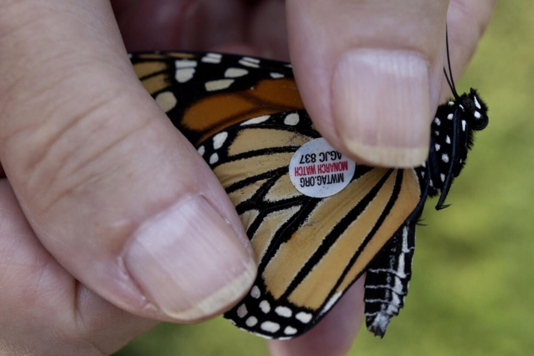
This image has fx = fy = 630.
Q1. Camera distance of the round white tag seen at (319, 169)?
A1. 9 centimeters.

